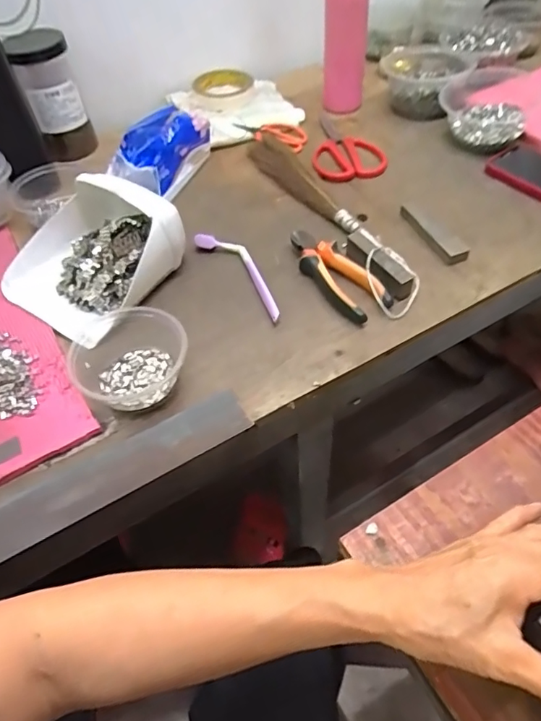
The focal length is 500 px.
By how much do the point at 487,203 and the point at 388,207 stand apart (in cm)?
12.7

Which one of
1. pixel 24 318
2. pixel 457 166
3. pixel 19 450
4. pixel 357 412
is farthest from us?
pixel 357 412

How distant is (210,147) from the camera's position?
733 millimetres

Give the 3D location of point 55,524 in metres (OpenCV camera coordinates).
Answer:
(-0.174, 0.133, 0.406)

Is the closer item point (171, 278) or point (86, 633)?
point (86, 633)

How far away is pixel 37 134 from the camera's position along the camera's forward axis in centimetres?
73.4

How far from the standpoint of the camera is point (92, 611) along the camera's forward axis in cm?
29.6

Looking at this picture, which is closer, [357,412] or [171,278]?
[171,278]

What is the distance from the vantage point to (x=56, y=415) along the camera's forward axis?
18.24 inches

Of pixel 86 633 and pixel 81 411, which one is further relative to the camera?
pixel 81 411

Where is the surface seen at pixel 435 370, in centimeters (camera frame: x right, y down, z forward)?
(42.5, 2.7, 129.0)

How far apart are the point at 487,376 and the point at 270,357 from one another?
3.169ft

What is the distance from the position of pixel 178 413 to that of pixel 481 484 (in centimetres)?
28.3

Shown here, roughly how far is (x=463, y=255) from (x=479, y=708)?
1.410 ft

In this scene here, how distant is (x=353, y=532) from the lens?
0.43 meters

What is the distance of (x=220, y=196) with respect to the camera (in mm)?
677

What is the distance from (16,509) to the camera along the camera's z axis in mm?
416

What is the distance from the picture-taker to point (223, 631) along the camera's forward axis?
0.954 feet

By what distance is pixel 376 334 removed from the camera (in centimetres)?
52.1

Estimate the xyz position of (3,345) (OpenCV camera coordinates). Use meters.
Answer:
(-0.277, -0.015, 0.521)

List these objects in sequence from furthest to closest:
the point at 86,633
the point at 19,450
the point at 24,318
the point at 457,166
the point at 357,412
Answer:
the point at 357,412
the point at 457,166
the point at 24,318
the point at 19,450
the point at 86,633

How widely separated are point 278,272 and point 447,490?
0.30 metres

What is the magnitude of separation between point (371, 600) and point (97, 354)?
14.08 inches
